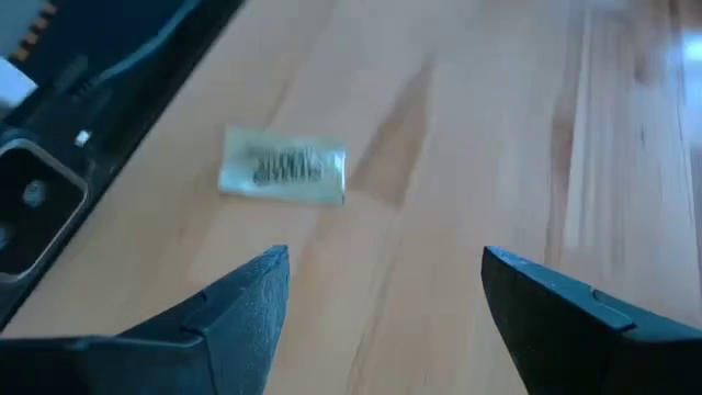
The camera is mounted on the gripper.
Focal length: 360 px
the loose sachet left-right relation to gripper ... Left
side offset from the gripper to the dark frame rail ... Left 137 millimeters
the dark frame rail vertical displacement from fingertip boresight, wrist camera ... Up 41 millimeters
